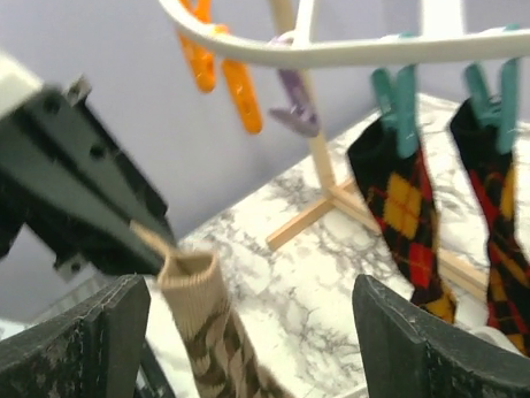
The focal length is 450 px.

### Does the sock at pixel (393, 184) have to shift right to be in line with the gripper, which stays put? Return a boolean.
False

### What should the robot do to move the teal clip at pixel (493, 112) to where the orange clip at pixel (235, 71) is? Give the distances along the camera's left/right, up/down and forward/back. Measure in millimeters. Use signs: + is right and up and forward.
(-158, 36, 35)

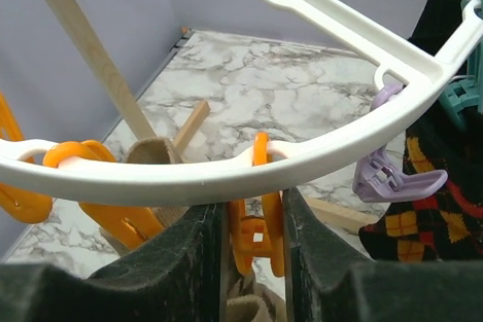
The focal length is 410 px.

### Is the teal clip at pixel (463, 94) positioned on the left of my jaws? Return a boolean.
False

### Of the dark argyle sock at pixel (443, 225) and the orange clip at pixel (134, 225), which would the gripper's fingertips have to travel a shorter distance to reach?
orange clip

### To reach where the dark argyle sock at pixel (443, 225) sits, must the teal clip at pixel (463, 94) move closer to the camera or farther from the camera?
farther

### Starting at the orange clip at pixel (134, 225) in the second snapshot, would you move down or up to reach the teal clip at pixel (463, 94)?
up

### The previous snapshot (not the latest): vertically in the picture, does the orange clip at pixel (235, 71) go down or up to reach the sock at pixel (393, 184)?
down

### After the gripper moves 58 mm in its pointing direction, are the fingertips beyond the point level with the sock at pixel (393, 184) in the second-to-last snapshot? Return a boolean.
False

